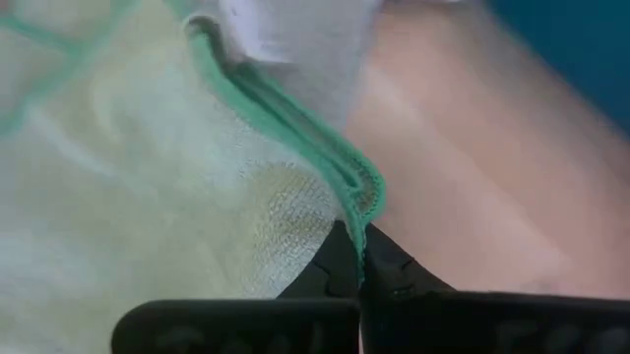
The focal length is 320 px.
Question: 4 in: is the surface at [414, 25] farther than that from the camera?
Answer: Yes

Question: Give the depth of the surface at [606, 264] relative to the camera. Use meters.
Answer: The estimated depth of the surface at [606, 264] from the camera is 0.149 m.

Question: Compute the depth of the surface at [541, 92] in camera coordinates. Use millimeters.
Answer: In camera coordinates, the surface at [541, 92] has a depth of 149 mm.

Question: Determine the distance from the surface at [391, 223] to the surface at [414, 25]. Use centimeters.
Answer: The vector from the surface at [391, 223] to the surface at [414, 25] has a length of 9.9 cm.

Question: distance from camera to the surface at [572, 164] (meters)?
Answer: The camera sees the surface at [572, 164] at a depth of 0.149 m.

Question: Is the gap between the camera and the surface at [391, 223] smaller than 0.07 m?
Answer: No

